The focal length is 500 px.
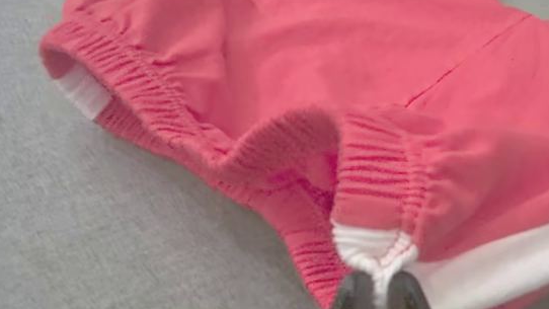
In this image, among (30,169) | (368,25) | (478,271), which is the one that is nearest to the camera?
(478,271)

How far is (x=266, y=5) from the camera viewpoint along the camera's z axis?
0.277m

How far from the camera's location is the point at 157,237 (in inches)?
7.24

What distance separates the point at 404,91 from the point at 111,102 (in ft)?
0.416

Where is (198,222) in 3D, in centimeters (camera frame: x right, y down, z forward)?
(-2.7, 2.5, 18.9)

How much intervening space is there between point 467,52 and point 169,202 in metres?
0.175

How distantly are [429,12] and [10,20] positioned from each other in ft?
0.705

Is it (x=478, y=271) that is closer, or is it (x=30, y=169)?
(x=478, y=271)

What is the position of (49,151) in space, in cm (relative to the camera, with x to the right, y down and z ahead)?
(-8.4, 0.0, 21.0)

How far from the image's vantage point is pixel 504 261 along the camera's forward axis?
0.120 metres

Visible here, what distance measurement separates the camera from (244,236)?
0.610 feet

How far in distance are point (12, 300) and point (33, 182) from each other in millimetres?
48

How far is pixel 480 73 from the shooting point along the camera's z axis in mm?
247

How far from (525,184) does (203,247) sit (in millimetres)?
111

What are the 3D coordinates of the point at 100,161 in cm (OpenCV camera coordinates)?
(-6.5, 0.4, 20.7)

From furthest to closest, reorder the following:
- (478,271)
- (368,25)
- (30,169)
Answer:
1. (368,25)
2. (30,169)
3. (478,271)

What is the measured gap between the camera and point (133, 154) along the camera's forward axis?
21.1 centimetres

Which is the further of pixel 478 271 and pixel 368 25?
pixel 368 25

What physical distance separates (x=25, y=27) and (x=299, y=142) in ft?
0.608

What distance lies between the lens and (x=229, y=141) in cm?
17.8

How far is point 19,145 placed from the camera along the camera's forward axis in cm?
21.2

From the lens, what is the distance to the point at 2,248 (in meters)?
0.178
